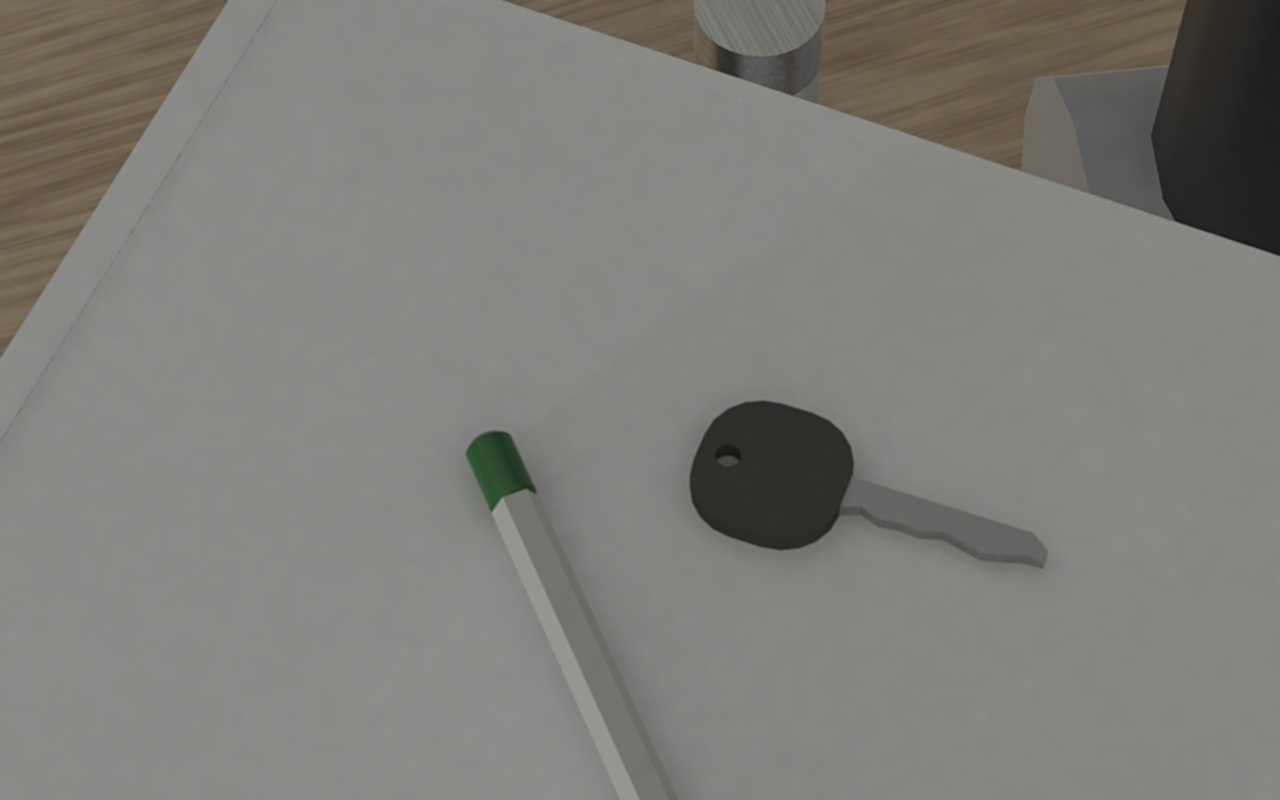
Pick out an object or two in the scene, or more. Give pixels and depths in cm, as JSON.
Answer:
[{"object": "key", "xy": [819, 487], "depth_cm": 53.7}]

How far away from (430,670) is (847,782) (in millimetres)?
64

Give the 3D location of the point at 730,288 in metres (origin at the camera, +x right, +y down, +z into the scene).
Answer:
(0.014, -0.018, 0.562)

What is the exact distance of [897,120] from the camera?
77.82 inches

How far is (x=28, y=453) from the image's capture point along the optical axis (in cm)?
54.6

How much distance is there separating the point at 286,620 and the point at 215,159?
88 mm

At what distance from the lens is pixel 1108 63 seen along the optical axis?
199.8cm

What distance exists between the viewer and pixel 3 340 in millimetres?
1897

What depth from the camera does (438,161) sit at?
577 millimetres

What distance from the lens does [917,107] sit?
198.2 centimetres

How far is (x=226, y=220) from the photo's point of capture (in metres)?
0.570

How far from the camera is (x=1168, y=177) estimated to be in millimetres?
843

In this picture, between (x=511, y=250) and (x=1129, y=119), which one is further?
(x=1129, y=119)

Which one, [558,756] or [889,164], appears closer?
[558,756]

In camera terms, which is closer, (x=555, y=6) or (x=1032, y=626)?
(x=1032, y=626)

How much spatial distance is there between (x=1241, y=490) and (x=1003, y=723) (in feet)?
0.183

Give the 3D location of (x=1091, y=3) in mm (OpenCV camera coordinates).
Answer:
(259, -227, 2023)

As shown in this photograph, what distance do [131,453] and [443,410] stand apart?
4.9 centimetres
